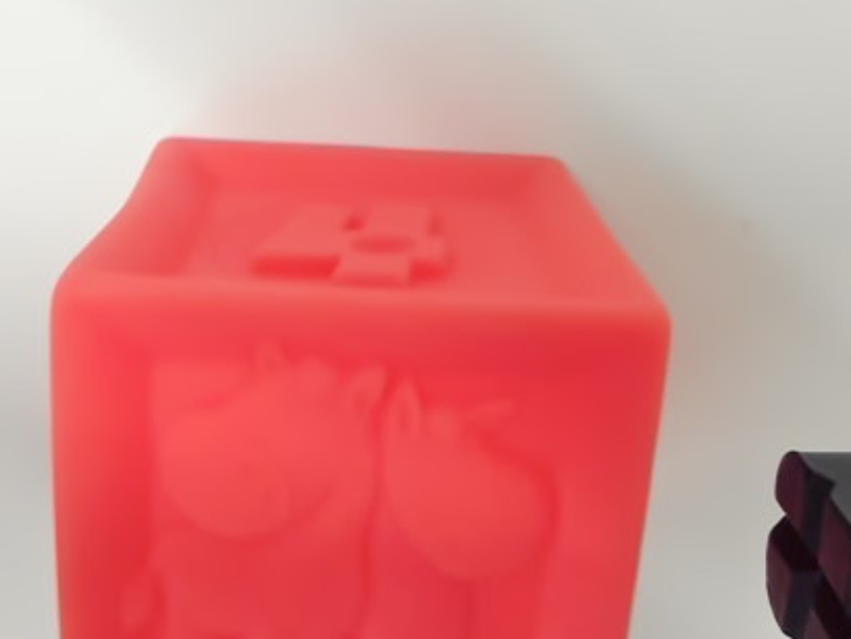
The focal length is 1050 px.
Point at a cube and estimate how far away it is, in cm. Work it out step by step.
Pixel: (356, 379)
Edges: (53, 416), (658, 416)
Span in pixels = 658 - 53 = 605 px
Actual span: about 5.3 cm
Depth = focal length * actual span / span in pixels = 1050 * 5.3 / 605 = 9.2 cm
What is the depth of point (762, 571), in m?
0.16
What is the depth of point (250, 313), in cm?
9.0
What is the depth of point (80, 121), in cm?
13.8
